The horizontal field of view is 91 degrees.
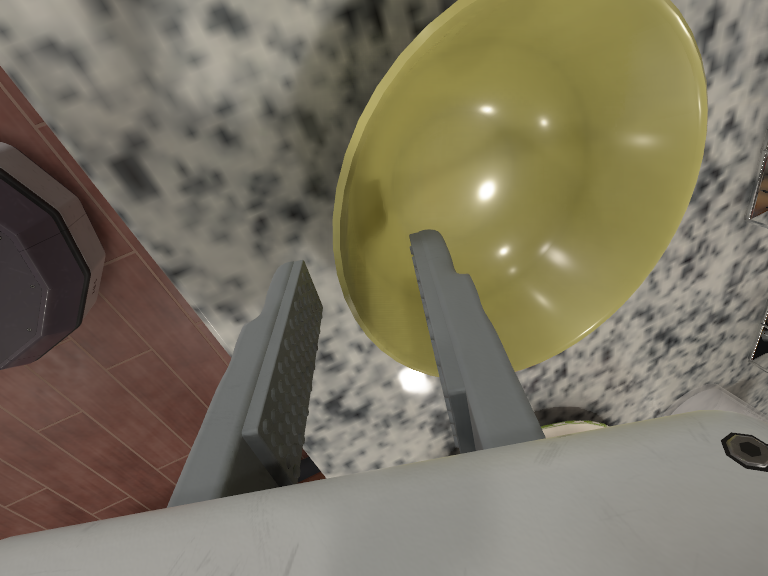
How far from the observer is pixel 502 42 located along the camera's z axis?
13.9cm

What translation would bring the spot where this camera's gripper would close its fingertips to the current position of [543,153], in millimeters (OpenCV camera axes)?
(84, -52, 35)

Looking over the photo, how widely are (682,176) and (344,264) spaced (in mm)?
134

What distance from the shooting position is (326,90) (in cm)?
15.4

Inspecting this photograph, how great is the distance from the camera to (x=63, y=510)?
137.6 centimetres

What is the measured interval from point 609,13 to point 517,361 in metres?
0.128

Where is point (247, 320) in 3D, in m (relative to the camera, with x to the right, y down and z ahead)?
(-0.071, 0.017, 0.194)

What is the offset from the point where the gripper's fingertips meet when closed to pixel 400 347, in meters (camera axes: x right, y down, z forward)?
(0.014, 0.035, 0.000)

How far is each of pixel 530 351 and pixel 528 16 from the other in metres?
0.128

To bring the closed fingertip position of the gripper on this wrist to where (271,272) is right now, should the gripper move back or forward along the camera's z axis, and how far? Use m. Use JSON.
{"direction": "forward", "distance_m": 0.040}

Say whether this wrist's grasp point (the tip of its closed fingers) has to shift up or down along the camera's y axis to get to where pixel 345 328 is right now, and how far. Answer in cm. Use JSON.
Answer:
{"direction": "down", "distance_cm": 3.5}

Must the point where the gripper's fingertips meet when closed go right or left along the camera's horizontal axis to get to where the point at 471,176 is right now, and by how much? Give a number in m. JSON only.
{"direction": "right", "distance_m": 0.051}

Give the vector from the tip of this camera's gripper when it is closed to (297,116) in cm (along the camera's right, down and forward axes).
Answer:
(-2.8, -5.9, 1.0)

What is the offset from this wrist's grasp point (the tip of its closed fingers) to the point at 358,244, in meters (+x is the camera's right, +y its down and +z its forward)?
(-0.003, -0.006, 0.012)

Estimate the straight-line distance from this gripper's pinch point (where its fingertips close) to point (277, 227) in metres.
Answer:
0.054

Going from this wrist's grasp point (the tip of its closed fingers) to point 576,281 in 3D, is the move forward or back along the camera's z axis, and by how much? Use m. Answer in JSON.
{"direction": "forward", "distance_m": 0.034}

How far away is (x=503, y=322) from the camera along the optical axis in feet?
0.601

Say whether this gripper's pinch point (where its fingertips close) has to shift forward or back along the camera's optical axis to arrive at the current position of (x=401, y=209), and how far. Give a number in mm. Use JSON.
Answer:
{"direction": "forward", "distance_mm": 39}

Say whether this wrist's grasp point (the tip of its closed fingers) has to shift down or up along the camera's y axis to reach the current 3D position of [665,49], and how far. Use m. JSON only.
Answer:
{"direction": "up", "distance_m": 0.064}

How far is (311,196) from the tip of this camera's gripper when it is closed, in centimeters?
4.8
